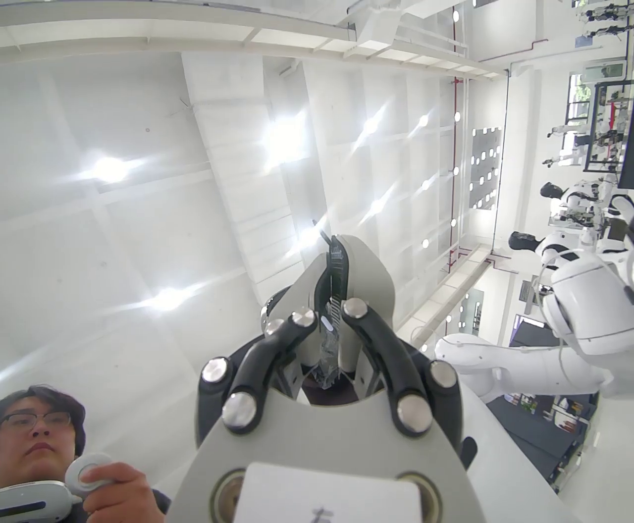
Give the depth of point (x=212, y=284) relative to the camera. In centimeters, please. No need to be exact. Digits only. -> 473
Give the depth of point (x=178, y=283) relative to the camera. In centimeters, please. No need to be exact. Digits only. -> 435
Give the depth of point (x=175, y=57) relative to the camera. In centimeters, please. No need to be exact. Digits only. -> 371
